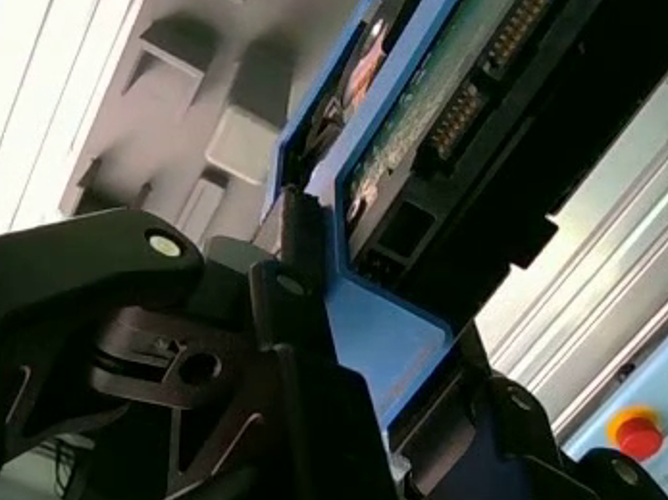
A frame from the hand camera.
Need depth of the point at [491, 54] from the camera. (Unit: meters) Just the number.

0.126

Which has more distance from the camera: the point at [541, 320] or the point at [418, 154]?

point at [541, 320]

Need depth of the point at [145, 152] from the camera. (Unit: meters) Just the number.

0.466

